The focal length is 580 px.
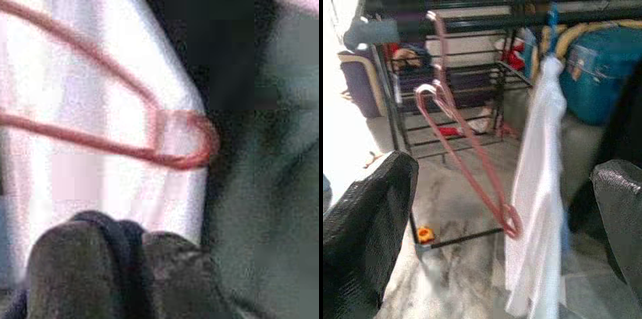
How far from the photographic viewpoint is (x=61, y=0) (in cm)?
45.4

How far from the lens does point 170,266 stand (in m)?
0.076

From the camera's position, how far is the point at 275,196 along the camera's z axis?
89.6cm

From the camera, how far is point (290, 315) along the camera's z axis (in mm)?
984

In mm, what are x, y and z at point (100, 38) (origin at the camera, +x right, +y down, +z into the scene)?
(-46, -92, 448)

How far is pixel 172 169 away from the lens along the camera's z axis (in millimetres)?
420

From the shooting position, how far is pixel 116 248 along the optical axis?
0.280 feet

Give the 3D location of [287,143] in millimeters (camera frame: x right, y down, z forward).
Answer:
(179, -20, 859)

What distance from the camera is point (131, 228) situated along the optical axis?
93 millimetres

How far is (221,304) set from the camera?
0.072 metres

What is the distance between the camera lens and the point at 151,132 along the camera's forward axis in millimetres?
440

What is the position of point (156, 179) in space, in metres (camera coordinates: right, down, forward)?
(-0.003, 0.015, 0.438)

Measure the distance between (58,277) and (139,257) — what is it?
14 mm
